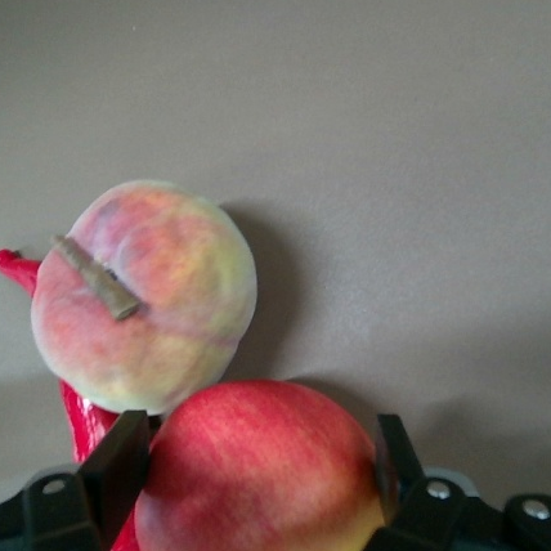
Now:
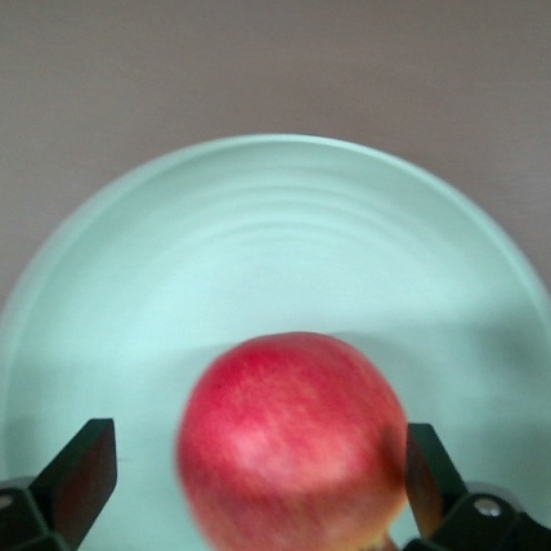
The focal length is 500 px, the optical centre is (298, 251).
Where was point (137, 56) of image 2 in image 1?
out of view
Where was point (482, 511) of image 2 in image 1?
on the gripper
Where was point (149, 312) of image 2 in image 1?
out of view
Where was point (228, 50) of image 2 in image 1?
out of view
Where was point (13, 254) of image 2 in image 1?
out of view
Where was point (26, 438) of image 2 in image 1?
out of view
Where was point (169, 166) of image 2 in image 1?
out of view
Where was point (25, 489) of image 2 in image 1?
on the gripper
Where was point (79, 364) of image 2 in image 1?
out of view
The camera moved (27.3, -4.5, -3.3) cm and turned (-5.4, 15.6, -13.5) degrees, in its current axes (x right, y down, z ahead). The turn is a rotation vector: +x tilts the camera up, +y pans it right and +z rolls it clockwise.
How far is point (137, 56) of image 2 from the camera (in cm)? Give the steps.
Same point in image 1: out of view, so can't triangulate
Estimated depth: about 22.9 cm
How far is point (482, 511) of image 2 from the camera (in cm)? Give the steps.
Same point in image 1: it moves with the camera, so can't triangulate
Estimated depth: about 10.3 cm
